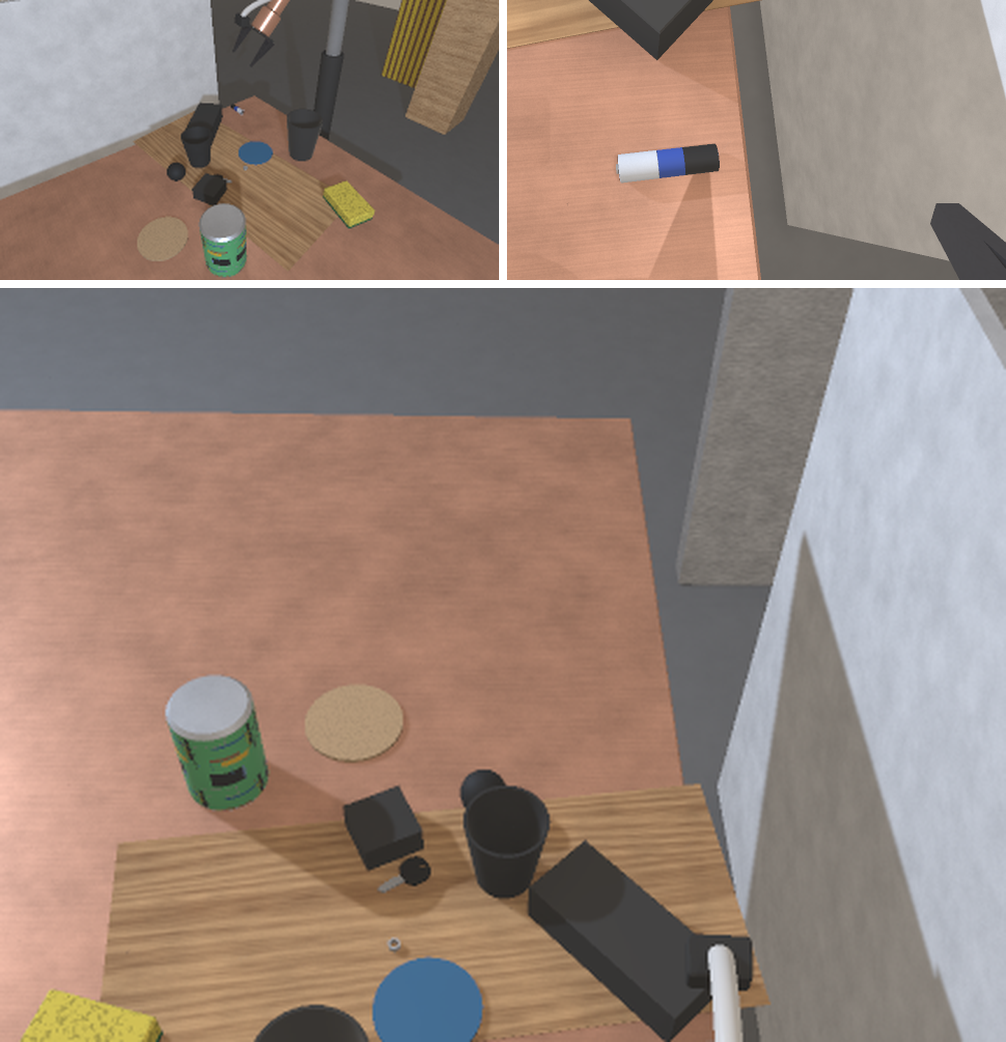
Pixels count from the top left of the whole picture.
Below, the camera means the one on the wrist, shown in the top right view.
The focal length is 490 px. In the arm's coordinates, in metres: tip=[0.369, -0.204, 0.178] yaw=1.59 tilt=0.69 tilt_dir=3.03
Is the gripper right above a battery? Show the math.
Battery: pixel (668, 163)
Going straight down, the gripper lands at: (665, 201)
Error right in the picture ≈ 0.001 m
Error up in the picture ≈ 0.019 m
Picture right, in the arm's axes = (cos(yaw), sin(yaw)) = (cos(1.59), sin(1.59)) = (-0.019, 1.000)
Picture up, in the arm's axes = (-sin(yaw), cos(yaw)) = (-1.000, -0.019)
Move = error right × picture right + error up × picture up = 0.001 × (-0.019, 1.000) + 0.019 × (-1.000, -0.019) = (-0.019, 0.001) m
New position = tip + move = (0.369, -0.204) + (-0.019, 0.001) = (0.350, -0.203) m
Distance to move = √((-0.019)² + 0.001²) = 0.019 m
Lined up (within 0.02 m)? 0.019 < 0.02, so yes
